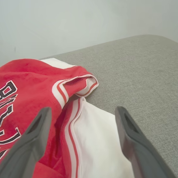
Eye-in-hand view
Prompt: What distance is point (x=155, y=99) from the camera at in cm? Answer in JSON.
Response: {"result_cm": 22.2}

Prompt: What distance is there between point (x=155, y=99) and point (x=113, y=95) in cm? Answer in JSON.
Response: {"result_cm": 5.8}

Prompt: Could you tell me how far apart point (x=31, y=147) and point (x=131, y=76) really are in cm? Answer in JSON.
Response: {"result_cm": 22.7}

Prompt: Point (x=116, y=6) — depth in cm? Answer in JSON.
Response: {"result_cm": 52.9}

Prompt: how much further back is point (x=96, y=96) compared to point (x=31, y=147)
Measure in cm. Answer in JSON.
Response: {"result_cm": 16.7}

Prompt: Which has the larger depth value, point (x=127, y=61) or point (x=131, y=76)? Answer in JSON.
Response: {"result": "point (x=127, y=61)"}

Prompt: Tell me the distance between point (x=127, y=61) and point (x=116, y=6). Measure in cm. Answer in JSON.
Response: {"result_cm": 30.0}

Prompt: What is the depth value of point (x=113, y=95) in cm? Answer in JSON.
Response: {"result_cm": 23.9}

